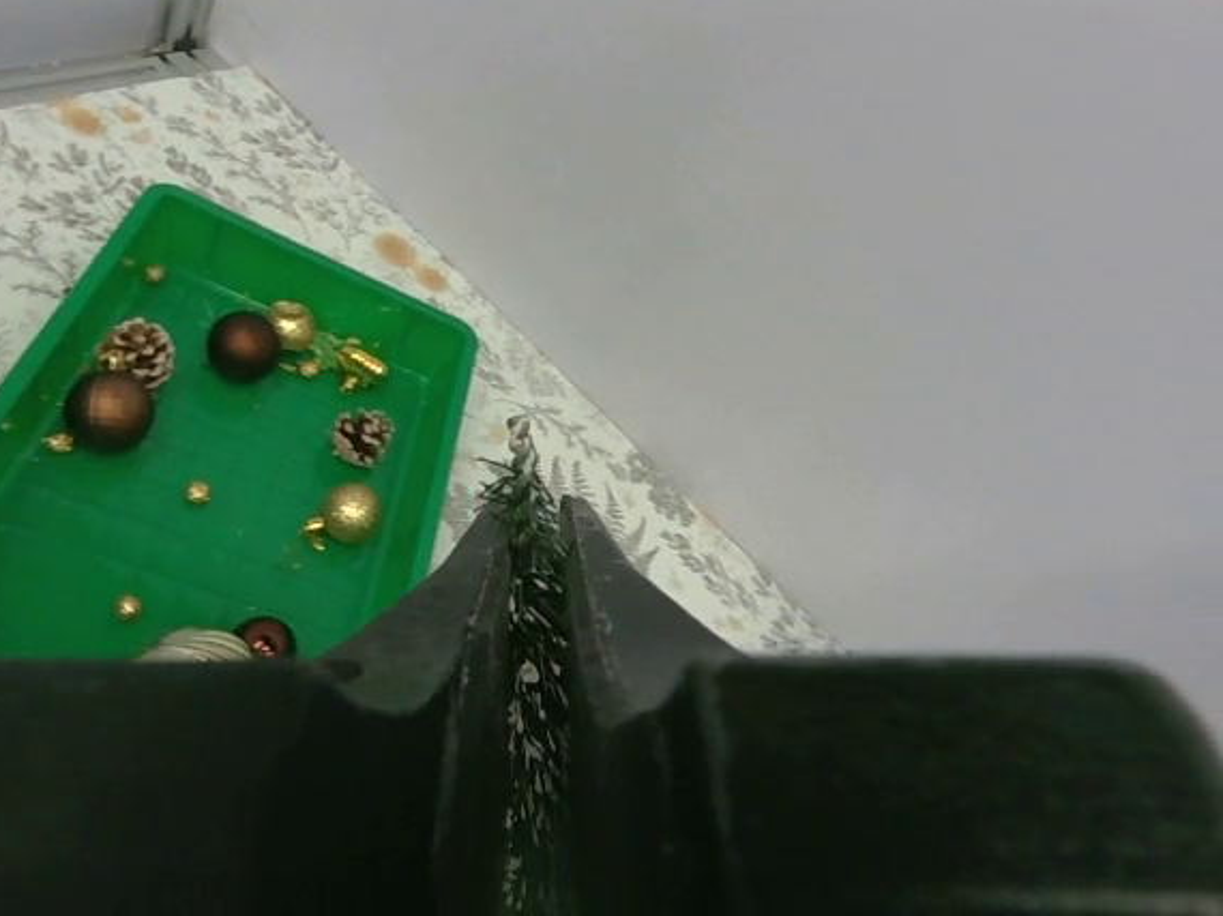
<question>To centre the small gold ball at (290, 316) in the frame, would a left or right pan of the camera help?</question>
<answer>left</answer>
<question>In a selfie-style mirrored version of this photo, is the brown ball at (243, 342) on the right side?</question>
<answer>yes</answer>
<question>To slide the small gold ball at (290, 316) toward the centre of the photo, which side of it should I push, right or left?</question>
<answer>left</answer>
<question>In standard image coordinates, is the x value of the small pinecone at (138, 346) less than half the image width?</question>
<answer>yes</answer>
